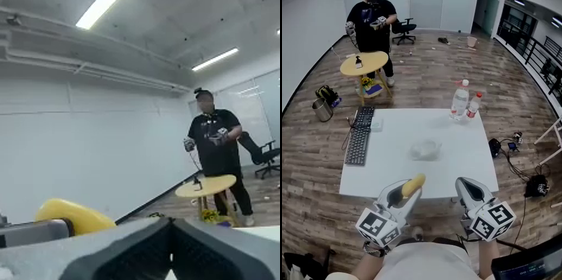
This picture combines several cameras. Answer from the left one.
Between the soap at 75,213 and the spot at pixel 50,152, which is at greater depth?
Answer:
The spot at pixel 50,152 is more distant.
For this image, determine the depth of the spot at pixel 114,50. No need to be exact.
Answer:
Close to 367 cm.
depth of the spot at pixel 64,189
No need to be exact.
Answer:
Close to 267 cm.
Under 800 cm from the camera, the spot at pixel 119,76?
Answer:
yes
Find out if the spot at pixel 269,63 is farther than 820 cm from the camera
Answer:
no
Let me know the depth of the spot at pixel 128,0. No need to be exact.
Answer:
About 263 cm from the camera.
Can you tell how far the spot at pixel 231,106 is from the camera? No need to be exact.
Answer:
Depth: 466 cm.
